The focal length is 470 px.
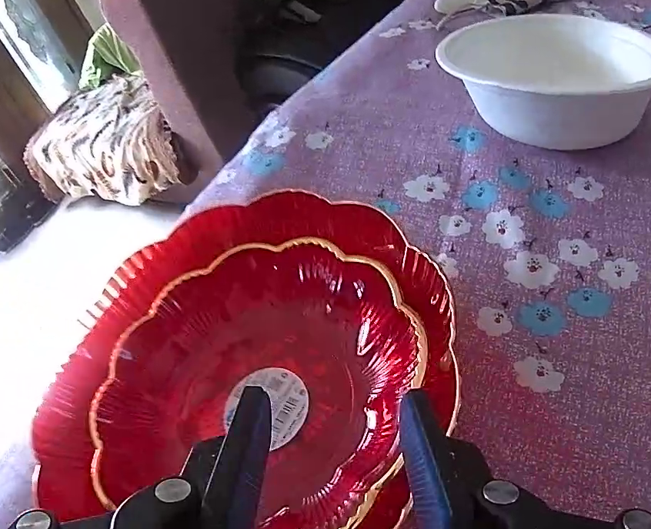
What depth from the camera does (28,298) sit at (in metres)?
1.877

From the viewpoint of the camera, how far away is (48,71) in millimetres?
2555

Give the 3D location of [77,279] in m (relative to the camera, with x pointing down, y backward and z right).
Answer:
(0.059, -1.800, -1.046)

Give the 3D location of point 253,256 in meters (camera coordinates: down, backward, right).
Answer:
(-0.004, -0.247, -0.038)

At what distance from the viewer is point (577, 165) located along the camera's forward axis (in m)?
0.243

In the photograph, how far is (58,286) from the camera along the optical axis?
1836 millimetres

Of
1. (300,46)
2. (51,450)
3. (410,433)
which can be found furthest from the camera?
(300,46)

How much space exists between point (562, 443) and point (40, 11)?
3422 millimetres

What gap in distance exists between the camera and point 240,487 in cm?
8.0

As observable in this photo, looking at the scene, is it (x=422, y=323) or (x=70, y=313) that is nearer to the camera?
(x=422, y=323)

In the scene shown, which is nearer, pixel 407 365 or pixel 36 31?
pixel 407 365

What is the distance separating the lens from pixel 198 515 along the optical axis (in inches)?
2.79

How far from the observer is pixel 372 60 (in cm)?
40.2

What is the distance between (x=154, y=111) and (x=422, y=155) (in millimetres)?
1401

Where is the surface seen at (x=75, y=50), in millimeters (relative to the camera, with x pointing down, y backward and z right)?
(-1464, -2653, -1703)

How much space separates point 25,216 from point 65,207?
1.149 ft

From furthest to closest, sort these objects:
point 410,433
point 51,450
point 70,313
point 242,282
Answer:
1. point 70,313
2. point 242,282
3. point 51,450
4. point 410,433

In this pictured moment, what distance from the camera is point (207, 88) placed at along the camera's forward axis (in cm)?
126.6

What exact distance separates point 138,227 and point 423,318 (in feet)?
6.168

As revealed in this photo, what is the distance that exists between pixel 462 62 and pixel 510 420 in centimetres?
21.8

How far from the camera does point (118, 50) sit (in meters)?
2.118

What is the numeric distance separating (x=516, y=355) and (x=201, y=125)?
50.58 inches

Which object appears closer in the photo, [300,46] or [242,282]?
[242,282]
